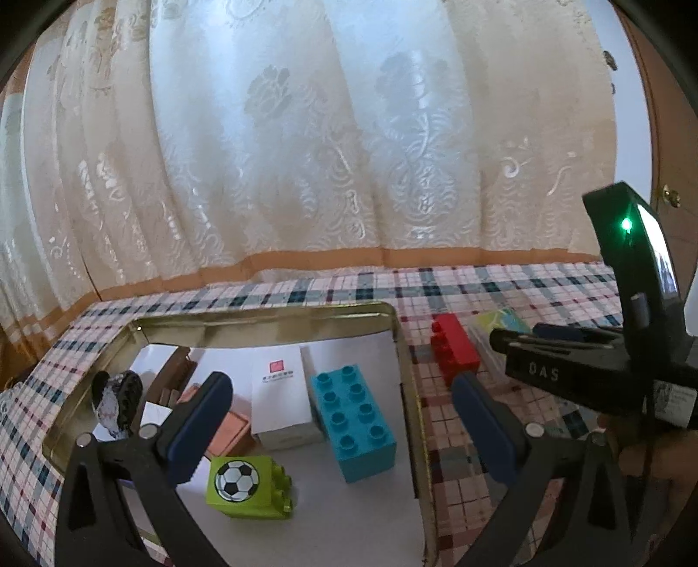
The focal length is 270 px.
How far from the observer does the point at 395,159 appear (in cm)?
29.2

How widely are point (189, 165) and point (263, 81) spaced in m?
0.15

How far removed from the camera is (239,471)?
11.5 centimetres

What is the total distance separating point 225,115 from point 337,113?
164mm

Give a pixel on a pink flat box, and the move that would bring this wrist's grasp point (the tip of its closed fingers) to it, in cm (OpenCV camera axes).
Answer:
[227, 432], offset (-7.6, 5.5, 2.1)

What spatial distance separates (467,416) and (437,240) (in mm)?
303

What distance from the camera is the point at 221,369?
226mm

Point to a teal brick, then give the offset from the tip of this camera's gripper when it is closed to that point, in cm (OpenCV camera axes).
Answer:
(354, 418), offset (0.7, 3.1, 0.6)

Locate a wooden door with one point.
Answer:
(672,175)

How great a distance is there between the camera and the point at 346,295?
0.33 metres

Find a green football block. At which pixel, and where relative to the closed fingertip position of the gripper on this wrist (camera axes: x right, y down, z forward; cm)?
(244, 484), offset (-5.0, 6.3, -2.2)

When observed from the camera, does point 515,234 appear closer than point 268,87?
No

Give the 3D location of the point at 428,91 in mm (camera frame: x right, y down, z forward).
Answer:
(102, -243, 231)

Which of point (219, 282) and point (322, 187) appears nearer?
point (322, 187)

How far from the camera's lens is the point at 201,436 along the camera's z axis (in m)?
0.07

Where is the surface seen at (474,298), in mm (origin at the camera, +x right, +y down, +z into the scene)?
(162, 0, 295)

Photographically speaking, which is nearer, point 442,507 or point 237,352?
point 442,507

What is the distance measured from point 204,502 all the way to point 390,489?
12.0cm

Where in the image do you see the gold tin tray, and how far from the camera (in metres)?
(262,317), 0.233 metres

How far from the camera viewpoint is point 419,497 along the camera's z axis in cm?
11.8

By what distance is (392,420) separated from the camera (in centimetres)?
17.0

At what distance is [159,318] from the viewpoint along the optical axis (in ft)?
0.79

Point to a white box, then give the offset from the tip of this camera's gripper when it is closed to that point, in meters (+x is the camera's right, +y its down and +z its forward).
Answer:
(281, 392), offset (-0.041, 0.029, 0.041)
